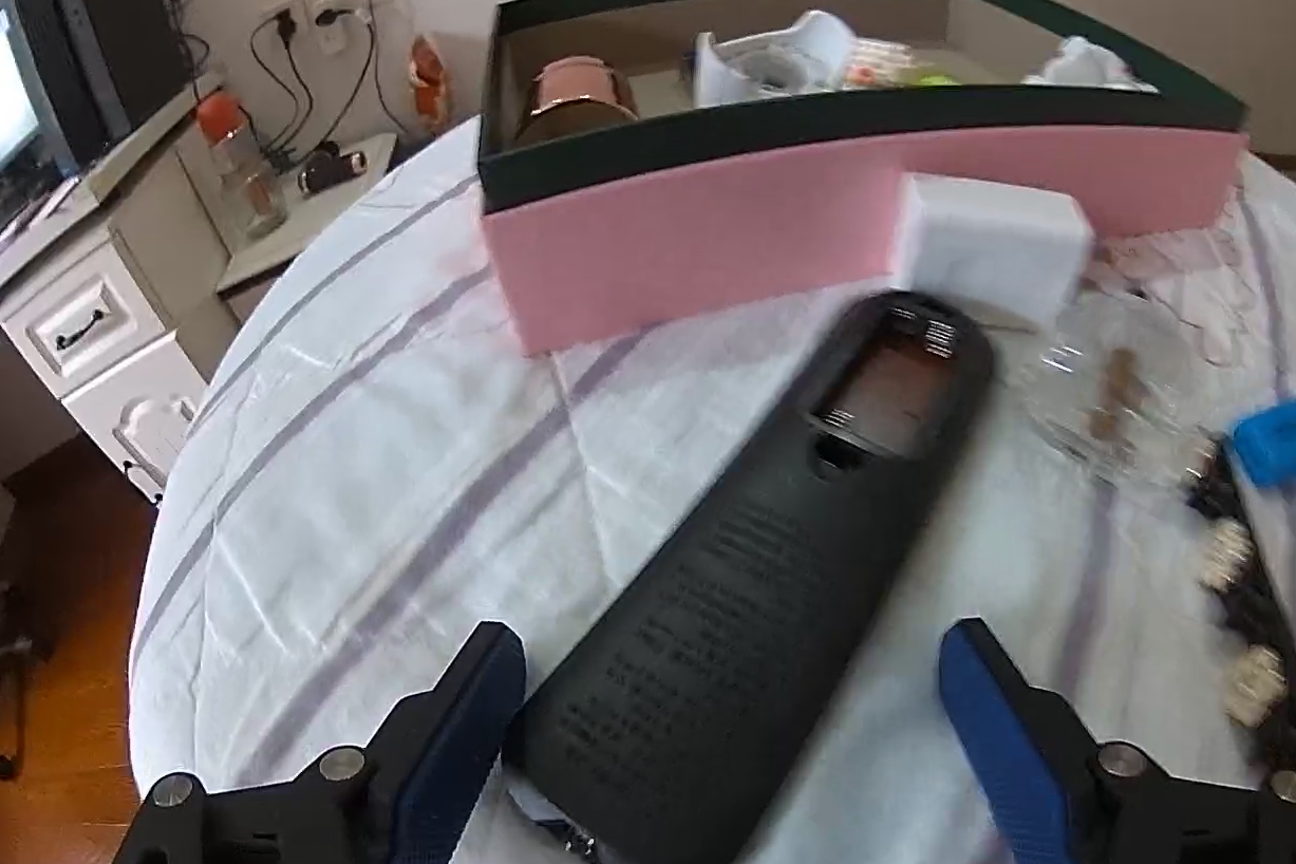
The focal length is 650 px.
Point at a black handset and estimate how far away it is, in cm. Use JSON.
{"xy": [753, 598], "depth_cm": 11.3}
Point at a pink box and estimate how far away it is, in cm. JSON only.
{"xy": [848, 228], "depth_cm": 16.8}
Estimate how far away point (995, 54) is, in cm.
30.1
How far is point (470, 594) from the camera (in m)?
0.125
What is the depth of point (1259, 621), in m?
0.099
